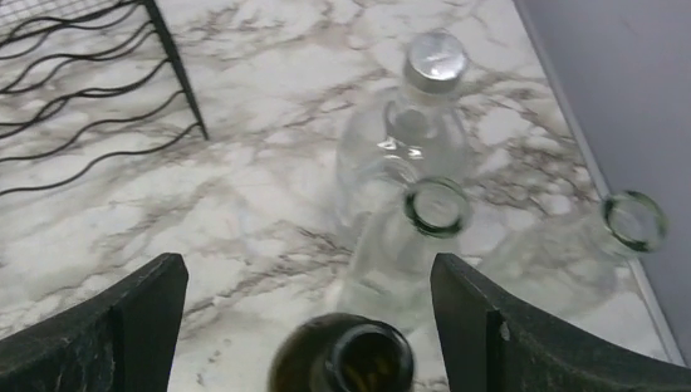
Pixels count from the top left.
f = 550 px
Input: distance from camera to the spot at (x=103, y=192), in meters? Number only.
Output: 0.495
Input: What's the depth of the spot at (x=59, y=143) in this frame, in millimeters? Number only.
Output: 510
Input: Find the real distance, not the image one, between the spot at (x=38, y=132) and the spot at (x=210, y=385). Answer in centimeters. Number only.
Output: 29.4
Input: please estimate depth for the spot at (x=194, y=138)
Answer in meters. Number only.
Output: 0.525
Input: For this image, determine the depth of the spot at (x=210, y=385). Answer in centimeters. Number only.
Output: 43.8
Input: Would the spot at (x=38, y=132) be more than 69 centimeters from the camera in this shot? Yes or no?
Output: no
